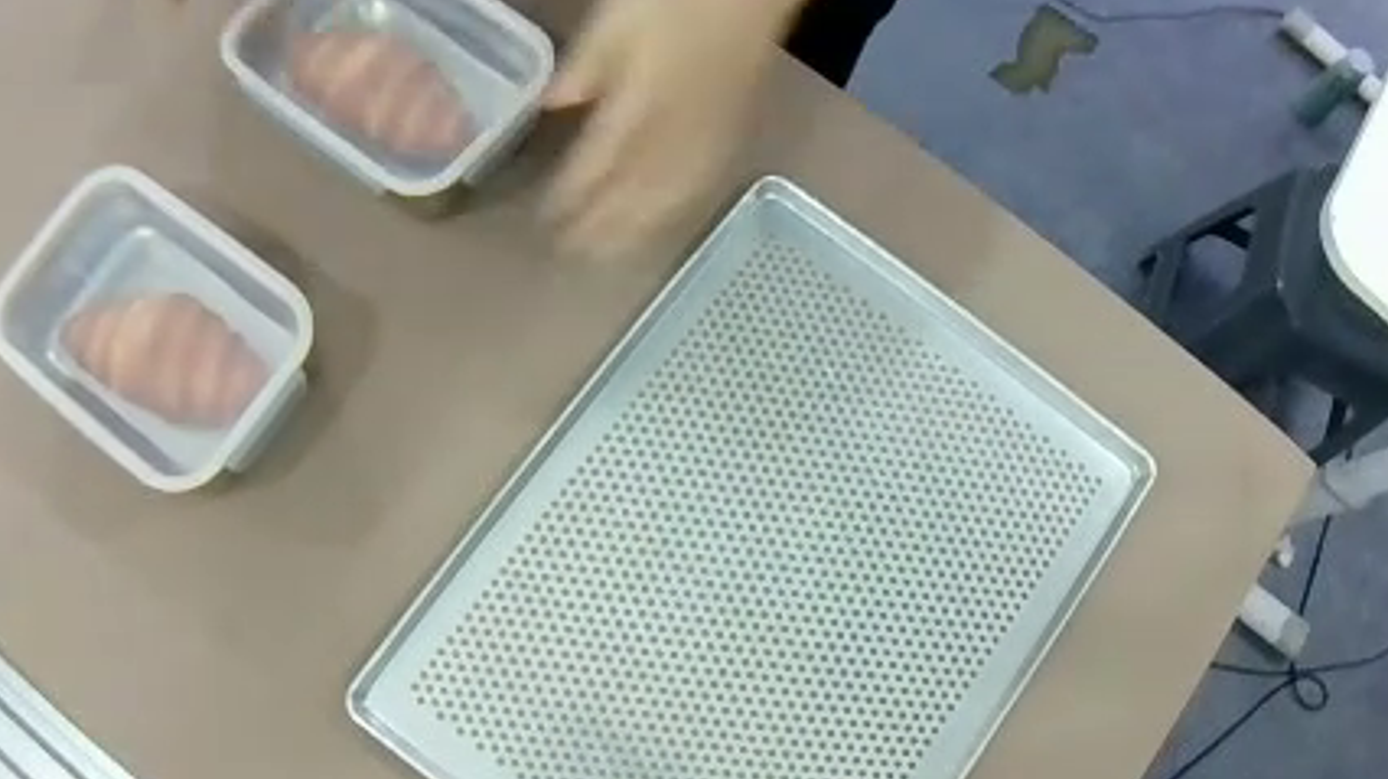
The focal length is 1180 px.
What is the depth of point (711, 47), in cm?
56.5
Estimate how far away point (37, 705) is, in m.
0.72
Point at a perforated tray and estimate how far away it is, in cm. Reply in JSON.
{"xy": [715, 663], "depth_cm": 65.9}
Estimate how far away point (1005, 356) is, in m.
0.71
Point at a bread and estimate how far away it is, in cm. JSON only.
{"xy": [164, 353], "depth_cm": 60.1}
